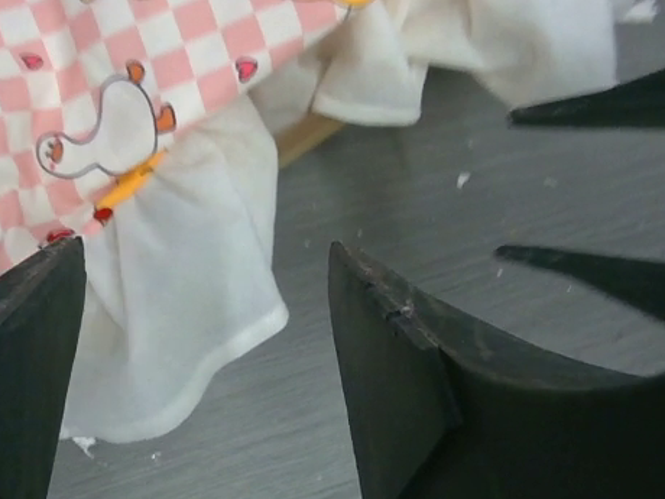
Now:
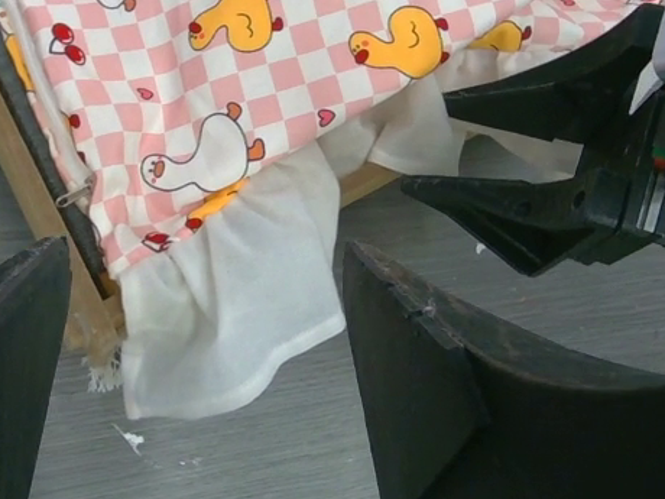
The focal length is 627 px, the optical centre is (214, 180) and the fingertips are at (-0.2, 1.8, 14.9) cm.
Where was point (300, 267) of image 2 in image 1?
[226, 259]
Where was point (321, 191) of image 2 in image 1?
[253, 156]
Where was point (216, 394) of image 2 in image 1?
[138, 419]
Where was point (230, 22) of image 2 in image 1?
out of view
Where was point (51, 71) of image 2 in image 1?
out of view
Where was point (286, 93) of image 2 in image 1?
[196, 43]
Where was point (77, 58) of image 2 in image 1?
out of view
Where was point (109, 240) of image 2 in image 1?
out of view
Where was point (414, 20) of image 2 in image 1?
out of view
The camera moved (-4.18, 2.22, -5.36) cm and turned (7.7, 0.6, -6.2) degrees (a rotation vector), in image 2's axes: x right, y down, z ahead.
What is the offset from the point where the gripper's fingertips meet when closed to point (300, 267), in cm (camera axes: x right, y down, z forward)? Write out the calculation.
Same point in image 1: (226, 259)
Lens distortion: small
Corrected for the turn = (226, 259) rotated by (-7.7, -0.6, 6.2) degrees = (206, 347)
Parallax in x = 206 - 300 = -94 px
Pixels from centre = 206 - 214 = -8 px
Depth = (focal length * move right - pixels from centre * move ahead) / parallax = (627 * (-4.18) - (-8) * (-5.36)) / (-94) = (-2620.86 - 42.88) / (-94) = -2663.74 / (-94) = 28.3 cm
Right of the camera = (x - centre x) * depth / focal length = (300 - 214) * 28.3 / 627 = 3.9 cm
Down from the camera = (y - centre y) * depth / focal length = (267 - 180) * 28.3 / 627 = 3.9 cm
Offset = (right, down, depth) - fingertips = (3.9, 3.9, 28.3) - (-0.2, 1.8, 14.9) = (4.1, 2.1, 13.4) cm
Between the fingers? no
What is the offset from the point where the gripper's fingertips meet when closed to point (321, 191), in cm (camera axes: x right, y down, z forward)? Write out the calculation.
Same point in image 1: (253, 156)
Lens distortion: small
Corrected for the turn = (253, 156) rotated by (-7.7, -0.6, 6.2) degrees = (244, 244)
Parallax in x = 244 - 321 = -77 px
Pixels from centre = 244 - 214 = 30 px
Depth = (focal length * move right - pixels from centre * move ahead) / parallax = (627 * (-4.18) - 30 * (-5.36)) / (-77) = (-2620.86 - (-160.8)) / (-77) = -2460.06 / (-77) = 31.9 cm
Right of the camera = (x - centre x) * depth / focal length = (321 - 214) * 31.9 / 627 = 5.4 cm
Down from the camera = (y - centre y) * depth / focal length = (191 - 180) * 31.9 / 627 = 0.6 cm
Offset = (right, down, depth) - fingertips = (5.4, 0.6, 31.9) - (-0.2, 1.8, 14.9) = (5.6, -1.2, 17.0) cm
Between the fingers? no
